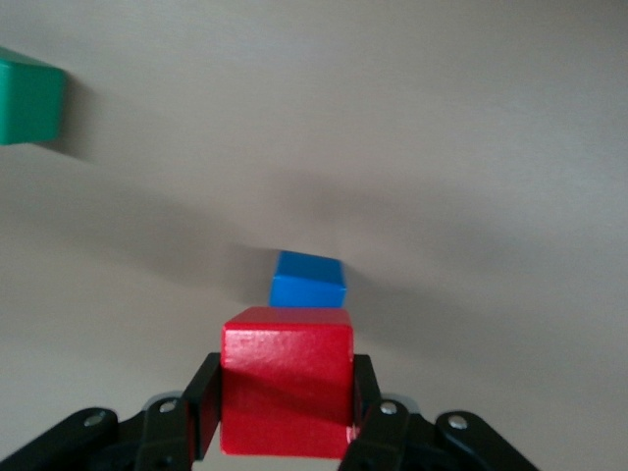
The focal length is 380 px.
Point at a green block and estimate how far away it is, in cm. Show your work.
Position in the image: (31, 83)
Opposite edges: (32, 59), (32, 141)
Span in pixels = 141 - 59 = 82 px
True span ≈ 5.0 cm
Depth = focal length · true span / span in pixels = 380 · 5.0 / 82 = 23.2 cm
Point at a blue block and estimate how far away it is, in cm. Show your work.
Position in the image: (306, 280)
Opposite edges: (273, 279), (343, 279)
Span in pixels = 343 - 273 = 70 px
True span ≈ 4.9 cm
Depth = focal length · true span / span in pixels = 380 · 4.9 / 70 = 26.6 cm
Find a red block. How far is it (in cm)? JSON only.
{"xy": [287, 357], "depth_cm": 14.3}
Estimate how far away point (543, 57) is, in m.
0.254
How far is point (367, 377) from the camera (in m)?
0.135
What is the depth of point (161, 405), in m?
0.115
